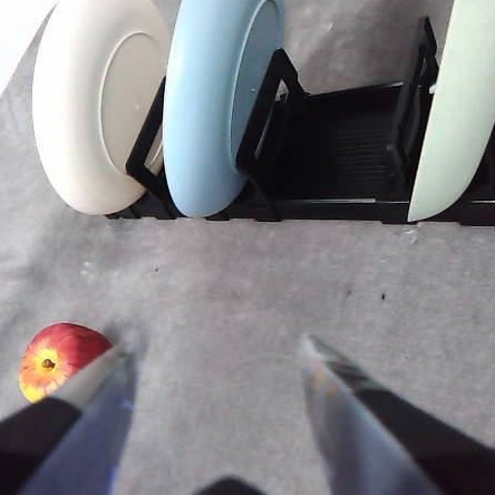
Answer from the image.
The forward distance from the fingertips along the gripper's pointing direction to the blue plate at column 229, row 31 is 0.19 m.
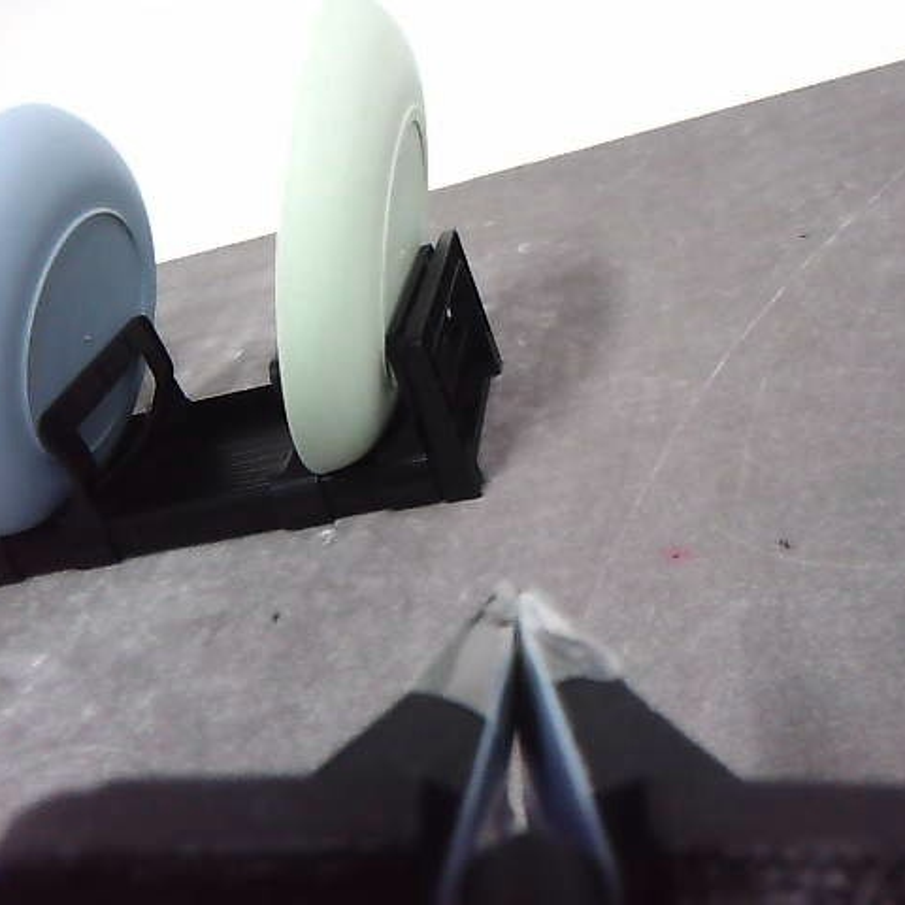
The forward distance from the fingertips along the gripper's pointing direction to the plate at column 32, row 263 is 0.22 m.
